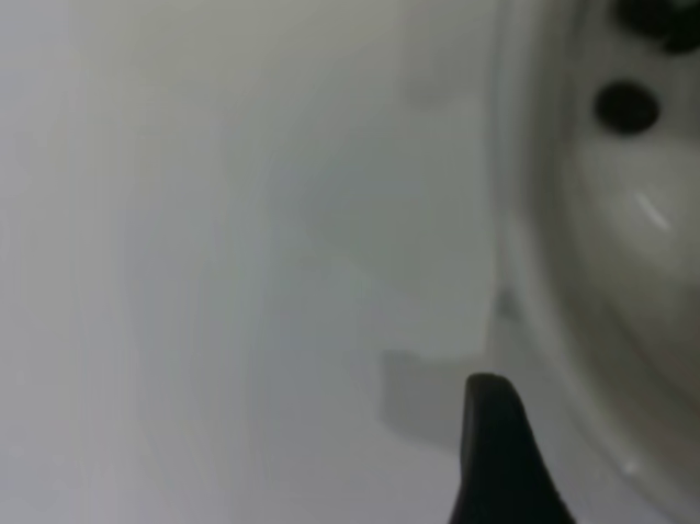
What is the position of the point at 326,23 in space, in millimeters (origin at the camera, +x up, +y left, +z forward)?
(58, 6, 163)

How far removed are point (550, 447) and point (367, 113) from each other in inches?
3.61

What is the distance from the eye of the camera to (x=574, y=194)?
144 mm

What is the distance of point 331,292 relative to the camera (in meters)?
0.177

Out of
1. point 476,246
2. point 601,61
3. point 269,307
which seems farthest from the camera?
point 269,307

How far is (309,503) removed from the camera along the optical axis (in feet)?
0.632

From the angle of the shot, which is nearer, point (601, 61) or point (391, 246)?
point (601, 61)

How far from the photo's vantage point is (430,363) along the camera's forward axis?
0.170 metres

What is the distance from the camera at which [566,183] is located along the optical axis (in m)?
0.144

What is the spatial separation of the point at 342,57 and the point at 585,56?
56 mm

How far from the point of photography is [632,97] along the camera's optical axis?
0.451ft

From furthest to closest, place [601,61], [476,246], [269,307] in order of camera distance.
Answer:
[269,307] → [476,246] → [601,61]

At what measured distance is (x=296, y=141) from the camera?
173 millimetres

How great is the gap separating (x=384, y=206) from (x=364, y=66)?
0.111 feet

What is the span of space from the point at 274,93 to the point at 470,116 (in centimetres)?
5.0

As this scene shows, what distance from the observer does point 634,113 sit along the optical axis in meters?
0.138

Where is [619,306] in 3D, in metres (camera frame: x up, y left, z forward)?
(-0.010, -0.059, 0.147)

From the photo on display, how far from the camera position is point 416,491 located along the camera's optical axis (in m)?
0.178

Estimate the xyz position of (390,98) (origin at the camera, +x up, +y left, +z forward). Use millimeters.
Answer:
(39, -10, 161)

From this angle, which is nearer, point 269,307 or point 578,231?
point 578,231

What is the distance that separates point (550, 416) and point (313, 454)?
2.63 inches

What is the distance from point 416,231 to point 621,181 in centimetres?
4.8

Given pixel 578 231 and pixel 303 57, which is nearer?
pixel 578 231
